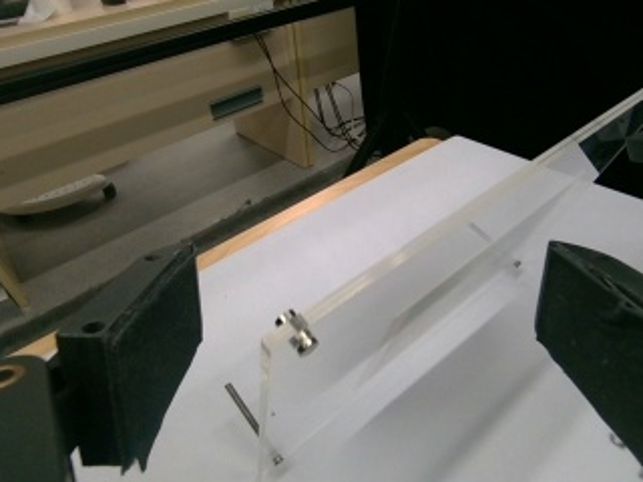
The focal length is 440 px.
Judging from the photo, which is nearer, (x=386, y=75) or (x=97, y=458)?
(x=97, y=458)

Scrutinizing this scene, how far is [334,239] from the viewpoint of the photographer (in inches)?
20.56

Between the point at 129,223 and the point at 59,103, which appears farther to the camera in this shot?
the point at 129,223

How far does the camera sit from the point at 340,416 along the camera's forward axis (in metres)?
0.347

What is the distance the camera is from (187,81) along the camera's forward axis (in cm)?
138.3

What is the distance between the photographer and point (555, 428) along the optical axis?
325 millimetres

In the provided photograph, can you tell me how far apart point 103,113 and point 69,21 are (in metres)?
0.274

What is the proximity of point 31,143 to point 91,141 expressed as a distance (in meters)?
0.154

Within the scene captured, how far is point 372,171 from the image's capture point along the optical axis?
0.667 m

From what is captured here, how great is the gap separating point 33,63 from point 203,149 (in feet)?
3.238

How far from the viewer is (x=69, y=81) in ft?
2.882

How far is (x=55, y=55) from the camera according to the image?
1.136 m

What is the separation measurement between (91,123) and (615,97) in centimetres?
133.8

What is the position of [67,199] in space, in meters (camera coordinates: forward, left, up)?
(1.659, 0.971, 0.157)

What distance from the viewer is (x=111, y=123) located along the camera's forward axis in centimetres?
129.7

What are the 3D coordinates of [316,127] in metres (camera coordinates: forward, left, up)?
(2.072, 0.024, 0.539)

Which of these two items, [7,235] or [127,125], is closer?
[127,125]

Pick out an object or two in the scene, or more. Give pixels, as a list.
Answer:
- stand [416,250]
